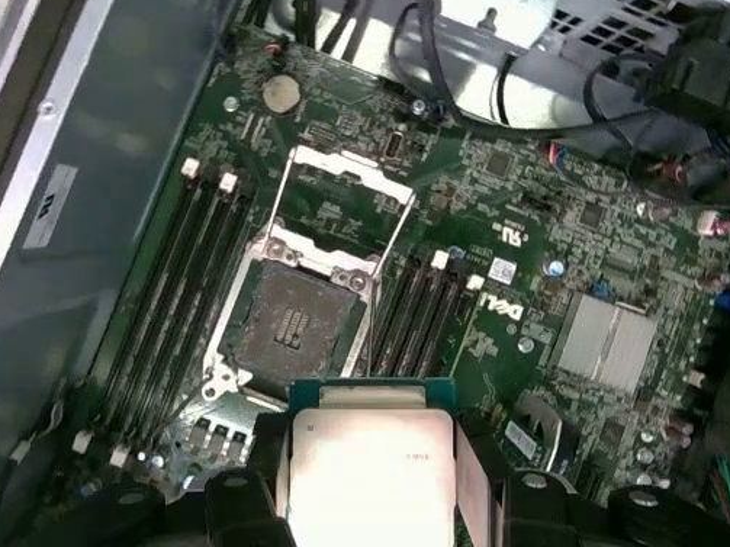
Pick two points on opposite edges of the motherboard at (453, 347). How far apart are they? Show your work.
Actual size ≈ 30.9 cm
Opposite edges: (144, 233), (690, 435)
Size in the image = √((690 − 144)² + (435 − 233)²) = 582 px
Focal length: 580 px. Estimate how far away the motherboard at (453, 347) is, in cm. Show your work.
Depth = focal length × actual size / size in the image = 580 × 30.9 / 582 = 30.8 cm
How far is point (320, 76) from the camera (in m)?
0.313
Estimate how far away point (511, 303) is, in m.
0.310
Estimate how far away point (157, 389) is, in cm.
30.0
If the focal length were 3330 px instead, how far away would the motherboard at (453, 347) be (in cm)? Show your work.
Depth = focal length × actual size / size in the image = 3330 × 30.9 / 582 = 176.8 cm
